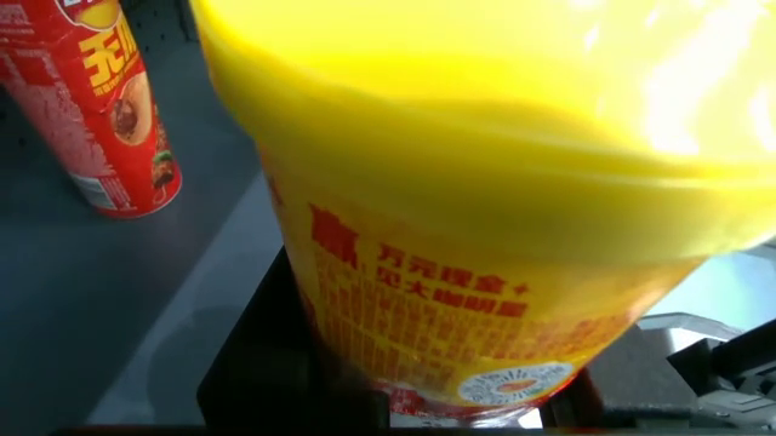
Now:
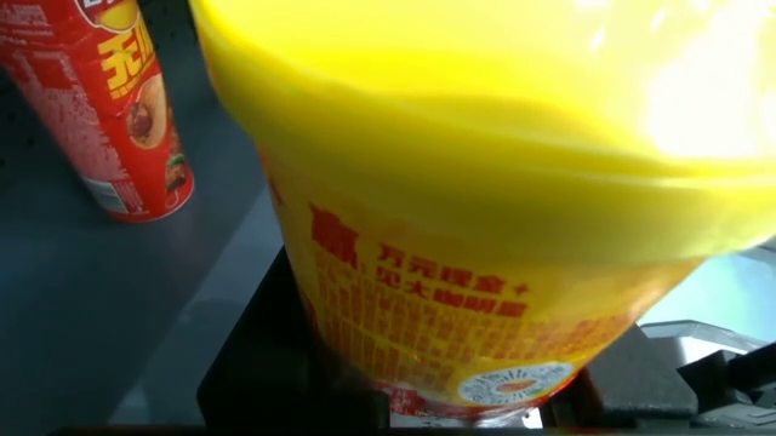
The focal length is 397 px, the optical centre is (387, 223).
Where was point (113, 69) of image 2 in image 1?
[95, 67]
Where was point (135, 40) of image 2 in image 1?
[117, 39]
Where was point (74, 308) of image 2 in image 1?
[62, 301]
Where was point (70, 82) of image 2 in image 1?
[53, 79]
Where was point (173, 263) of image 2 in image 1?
[160, 257]
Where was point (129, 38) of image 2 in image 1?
[110, 36]
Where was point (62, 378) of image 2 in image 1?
[49, 369]
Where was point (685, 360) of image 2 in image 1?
[673, 351]
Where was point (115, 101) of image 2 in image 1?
[98, 97]
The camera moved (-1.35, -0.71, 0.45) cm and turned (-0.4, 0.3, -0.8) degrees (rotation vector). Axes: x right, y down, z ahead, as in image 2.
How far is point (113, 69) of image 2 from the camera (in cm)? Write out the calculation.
Match in image 1: (95, 67)
Lens distortion: small
With the camera's turn undone = (95, 67) rotated by (0.4, -0.3, 0.8) degrees = (93, 59)
Parallax in x = 93 − 113 = -20 px
Pixels from centre = 93 − 387 = -294 px
Depth = (focal length × move right − pixels from centre × move ahead) ÷ parallax = (397 × (-1.35) − (-294) × 0.45) ÷ (-20) = (-535.95 − (-132.3)) ÷ (-20) = -403.65 ÷ (-20) = 20.2 cm
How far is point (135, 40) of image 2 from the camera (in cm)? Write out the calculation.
Match in image 1: (117, 39)
Lens distortion: small
With the camera's turn undone = (117, 39) rotated by (0.4, -0.3, 0.8) degrees = (116, 31)
Parallax in x = 116 − 135 = -19 px
Pixels from centre = 116 − 387 = -271 px
Depth = (focal length × move right − pixels from centre × move ahead) ÷ parallax = (397 × (-1.35) − (-271) × 0.45) ÷ (-19) = (-535.95 − (-121.95)) ÷ (-19) = -414 ÷ (-19) = 21.8 cm
